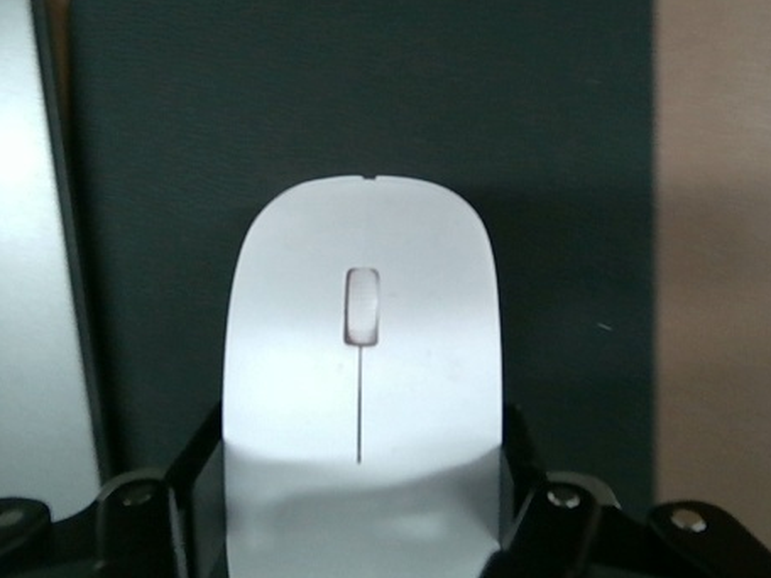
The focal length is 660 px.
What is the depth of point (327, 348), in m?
0.130
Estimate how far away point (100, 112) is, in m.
0.181
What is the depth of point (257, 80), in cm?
18.1
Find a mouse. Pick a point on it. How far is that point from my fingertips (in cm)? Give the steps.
Where the fingertips would meet: pixel (366, 456), depth ≈ 16.4 cm
Mouse: pixel (362, 387), depth ≈ 12.8 cm
Ahead = object depth - fingertip depth = 12.8 - 16.4 = -3.6 cm
Right of the fingertips ≈ 0.2 cm
Down from the fingertips ≈ -2.7 cm
Total distance = √(ahead² + right² + down²) = √((-3.6)² + 0.2² + (-2.7)²) = 4.5 cm
